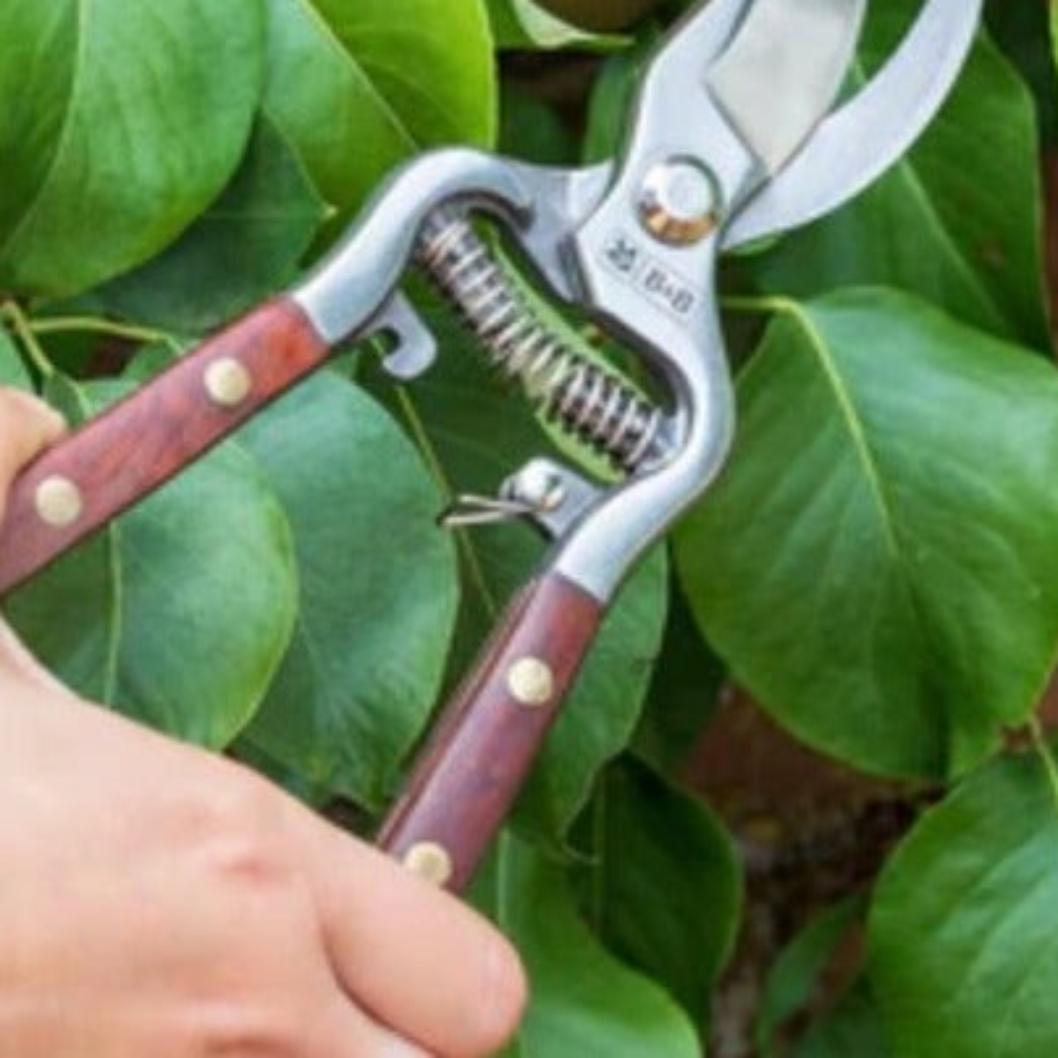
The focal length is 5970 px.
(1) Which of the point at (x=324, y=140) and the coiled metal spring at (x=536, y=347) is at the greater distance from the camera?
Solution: the point at (x=324, y=140)
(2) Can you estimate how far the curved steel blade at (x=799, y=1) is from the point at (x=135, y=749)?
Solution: 8.0 inches
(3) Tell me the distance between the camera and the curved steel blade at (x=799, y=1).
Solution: 38.2 inches
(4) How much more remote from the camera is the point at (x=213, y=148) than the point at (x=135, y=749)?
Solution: 7.5 inches
